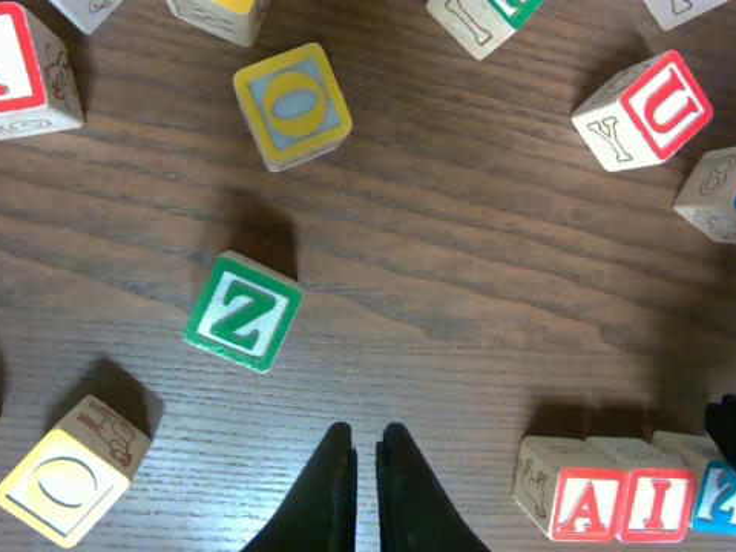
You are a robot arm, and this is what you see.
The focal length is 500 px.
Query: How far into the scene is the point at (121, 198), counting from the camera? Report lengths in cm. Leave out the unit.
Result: 17.5
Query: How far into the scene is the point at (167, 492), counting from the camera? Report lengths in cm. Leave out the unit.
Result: 18.9
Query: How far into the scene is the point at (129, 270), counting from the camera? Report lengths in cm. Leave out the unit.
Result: 17.8
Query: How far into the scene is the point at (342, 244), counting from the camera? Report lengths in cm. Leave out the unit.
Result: 19.2
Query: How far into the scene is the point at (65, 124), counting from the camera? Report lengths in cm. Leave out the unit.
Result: 16.3
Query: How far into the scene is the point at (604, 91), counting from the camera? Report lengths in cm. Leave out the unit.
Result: 19.4
